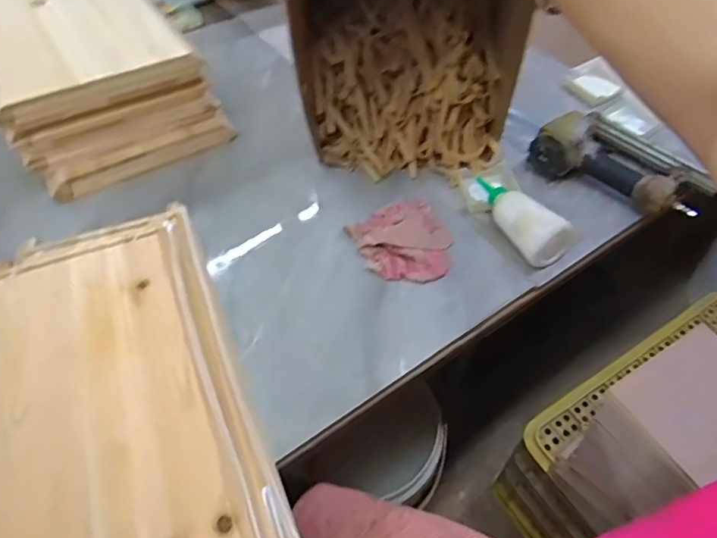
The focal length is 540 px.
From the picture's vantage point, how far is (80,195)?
74.1 cm

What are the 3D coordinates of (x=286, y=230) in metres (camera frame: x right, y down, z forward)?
(-0.090, -0.049, 0.699)

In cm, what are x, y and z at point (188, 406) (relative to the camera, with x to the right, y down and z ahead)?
(-15.7, 12.9, 52.2)

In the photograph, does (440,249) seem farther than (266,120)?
No

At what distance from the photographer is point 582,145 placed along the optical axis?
2.345 ft

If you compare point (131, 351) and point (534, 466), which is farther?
point (534, 466)

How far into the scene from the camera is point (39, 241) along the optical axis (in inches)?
27.56

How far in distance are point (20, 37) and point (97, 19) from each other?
97 mm

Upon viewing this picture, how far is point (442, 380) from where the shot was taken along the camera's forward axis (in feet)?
3.988

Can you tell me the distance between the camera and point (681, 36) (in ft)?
0.934

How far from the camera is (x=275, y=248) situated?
0.682 meters

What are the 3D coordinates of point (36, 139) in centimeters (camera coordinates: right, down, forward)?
(-39.6, -16.1, 70.3)

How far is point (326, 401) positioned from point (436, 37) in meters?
0.485

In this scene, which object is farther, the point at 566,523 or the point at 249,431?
the point at 566,523

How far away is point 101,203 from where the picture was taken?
2.436 ft

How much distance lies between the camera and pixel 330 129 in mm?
760

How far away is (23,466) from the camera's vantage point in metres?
0.492

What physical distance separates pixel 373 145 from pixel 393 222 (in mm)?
133

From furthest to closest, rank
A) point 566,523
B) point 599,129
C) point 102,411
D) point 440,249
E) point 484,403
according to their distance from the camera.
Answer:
point 484,403 > point 566,523 > point 599,129 > point 440,249 > point 102,411

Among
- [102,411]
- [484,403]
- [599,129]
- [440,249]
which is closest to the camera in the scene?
[102,411]

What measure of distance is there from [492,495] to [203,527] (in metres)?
0.814

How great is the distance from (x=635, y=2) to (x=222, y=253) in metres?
0.525

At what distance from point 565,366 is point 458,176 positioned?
641 mm
